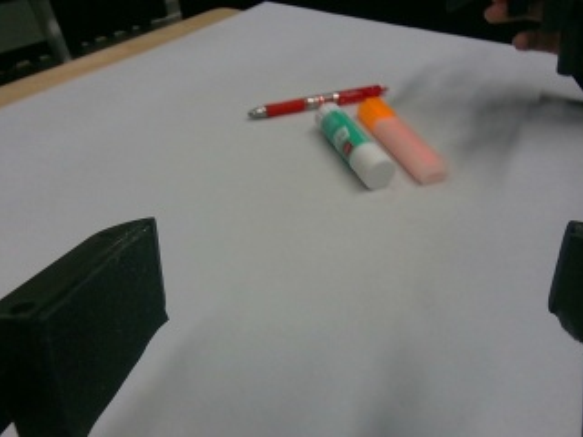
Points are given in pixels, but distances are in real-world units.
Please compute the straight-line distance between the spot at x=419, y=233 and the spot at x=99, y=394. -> ~22.2 cm
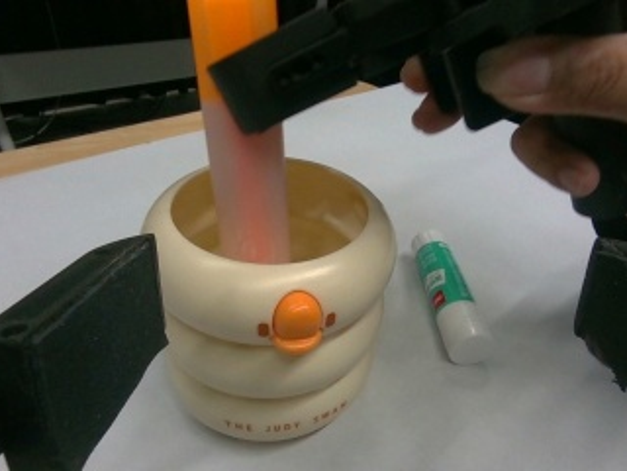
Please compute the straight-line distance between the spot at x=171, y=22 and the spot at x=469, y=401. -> ~210.0 cm
